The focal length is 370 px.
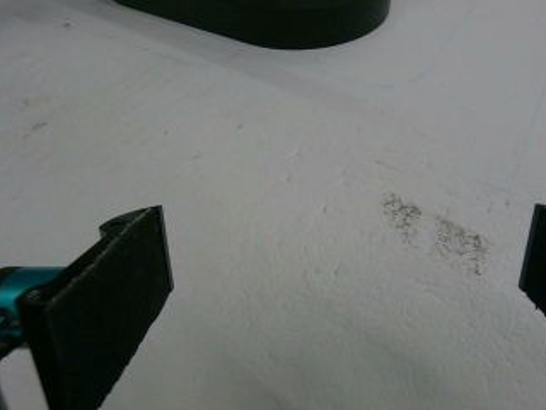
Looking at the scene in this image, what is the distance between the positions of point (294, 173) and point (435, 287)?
0.088 meters

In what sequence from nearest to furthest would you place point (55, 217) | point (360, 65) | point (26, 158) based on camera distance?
1. point (55, 217)
2. point (26, 158)
3. point (360, 65)

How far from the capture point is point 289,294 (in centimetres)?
15.0

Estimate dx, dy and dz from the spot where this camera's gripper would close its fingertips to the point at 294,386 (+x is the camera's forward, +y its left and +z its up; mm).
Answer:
(17, 11, -57)

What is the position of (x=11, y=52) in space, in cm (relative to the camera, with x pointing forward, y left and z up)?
(30.9, 20.5, 12.1)

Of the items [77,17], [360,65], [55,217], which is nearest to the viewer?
[55,217]

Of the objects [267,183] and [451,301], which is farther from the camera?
[267,183]

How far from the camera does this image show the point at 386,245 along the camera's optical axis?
15.9 cm

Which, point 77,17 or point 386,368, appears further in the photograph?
point 77,17

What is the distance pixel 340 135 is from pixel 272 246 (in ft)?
0.266

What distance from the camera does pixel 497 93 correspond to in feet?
0.721

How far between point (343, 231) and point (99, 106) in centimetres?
18.1

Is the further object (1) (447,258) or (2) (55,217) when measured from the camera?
(2) (55,217)

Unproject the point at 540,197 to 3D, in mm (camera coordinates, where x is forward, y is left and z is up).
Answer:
(167, -128, 4)

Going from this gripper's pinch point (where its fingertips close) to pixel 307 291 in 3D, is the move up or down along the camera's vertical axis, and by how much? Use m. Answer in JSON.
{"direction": "down", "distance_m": 0.029}

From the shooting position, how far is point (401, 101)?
22.3cm

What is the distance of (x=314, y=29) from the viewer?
261mm

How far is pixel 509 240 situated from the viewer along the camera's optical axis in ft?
0.505

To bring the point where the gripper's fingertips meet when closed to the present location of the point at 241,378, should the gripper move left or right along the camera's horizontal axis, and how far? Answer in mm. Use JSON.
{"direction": "left", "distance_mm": 30}

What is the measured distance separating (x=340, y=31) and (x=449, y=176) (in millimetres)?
146

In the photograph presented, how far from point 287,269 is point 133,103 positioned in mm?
160

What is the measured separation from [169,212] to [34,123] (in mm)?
126

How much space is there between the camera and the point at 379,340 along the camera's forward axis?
0.439 feet

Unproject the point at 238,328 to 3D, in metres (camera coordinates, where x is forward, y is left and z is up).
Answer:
(0.144, 0.013, -0.047)

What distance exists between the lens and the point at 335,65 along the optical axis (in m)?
0.254

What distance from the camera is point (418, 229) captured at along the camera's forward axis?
0.533ft

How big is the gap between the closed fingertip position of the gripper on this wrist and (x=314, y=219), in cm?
6.1
